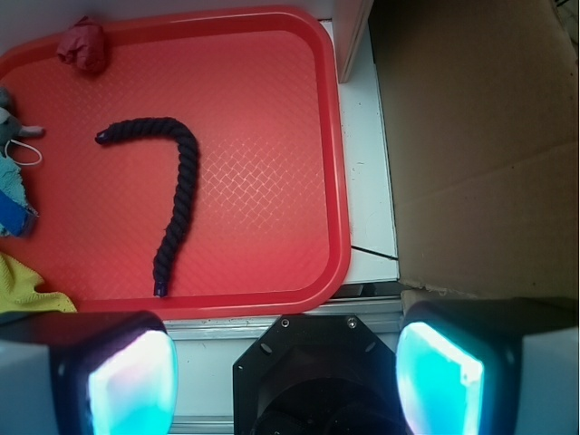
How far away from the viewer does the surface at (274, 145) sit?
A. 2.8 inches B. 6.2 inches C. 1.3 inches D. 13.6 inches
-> D.
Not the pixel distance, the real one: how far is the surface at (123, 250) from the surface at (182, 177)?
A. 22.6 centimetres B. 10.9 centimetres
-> B.
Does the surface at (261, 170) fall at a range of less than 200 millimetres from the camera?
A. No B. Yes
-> A.
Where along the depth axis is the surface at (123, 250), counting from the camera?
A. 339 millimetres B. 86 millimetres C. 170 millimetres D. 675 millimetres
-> A.
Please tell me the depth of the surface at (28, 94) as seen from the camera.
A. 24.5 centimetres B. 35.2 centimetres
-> B.
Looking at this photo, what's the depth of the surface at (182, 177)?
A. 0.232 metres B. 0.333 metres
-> B.
